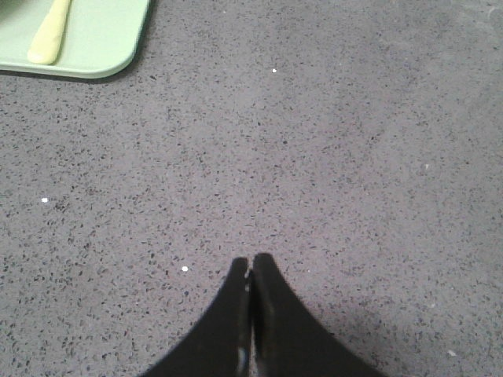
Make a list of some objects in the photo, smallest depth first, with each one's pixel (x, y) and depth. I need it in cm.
1. yellow handled utensil: [44, 49]; 32.5 cm
2. light green cutting board: [100, 37]; 34.3 cm

